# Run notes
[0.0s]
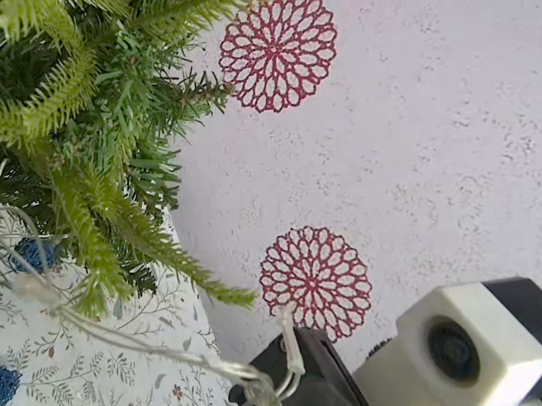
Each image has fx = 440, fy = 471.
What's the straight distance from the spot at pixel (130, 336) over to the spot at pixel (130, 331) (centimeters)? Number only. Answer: 0.6
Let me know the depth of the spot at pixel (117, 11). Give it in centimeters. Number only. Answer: 19.1
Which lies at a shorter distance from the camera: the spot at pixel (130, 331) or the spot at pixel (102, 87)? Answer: spot at pixel (102, 87)
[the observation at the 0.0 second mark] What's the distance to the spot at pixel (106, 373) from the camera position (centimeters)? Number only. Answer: 49.5
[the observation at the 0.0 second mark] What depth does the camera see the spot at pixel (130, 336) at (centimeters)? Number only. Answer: 54.9
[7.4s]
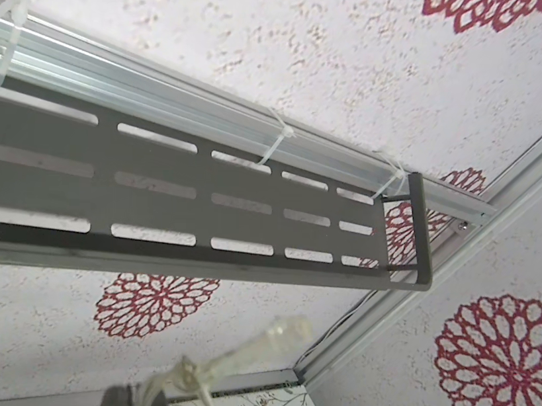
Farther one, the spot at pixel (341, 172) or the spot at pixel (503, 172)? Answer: spot at pixel (503, 172)
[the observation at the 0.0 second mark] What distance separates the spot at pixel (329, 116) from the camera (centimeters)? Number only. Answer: 77.3
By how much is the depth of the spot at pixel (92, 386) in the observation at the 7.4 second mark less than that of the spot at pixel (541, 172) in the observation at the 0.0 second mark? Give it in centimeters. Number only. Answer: 10.3
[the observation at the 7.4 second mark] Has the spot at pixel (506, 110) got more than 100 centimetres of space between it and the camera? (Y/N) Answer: N
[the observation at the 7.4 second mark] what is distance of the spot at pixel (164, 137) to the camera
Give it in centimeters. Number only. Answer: 31.2
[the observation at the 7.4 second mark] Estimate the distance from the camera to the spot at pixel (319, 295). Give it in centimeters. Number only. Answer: 77.4
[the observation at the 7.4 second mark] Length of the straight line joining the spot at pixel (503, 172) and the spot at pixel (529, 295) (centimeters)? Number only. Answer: 16.7
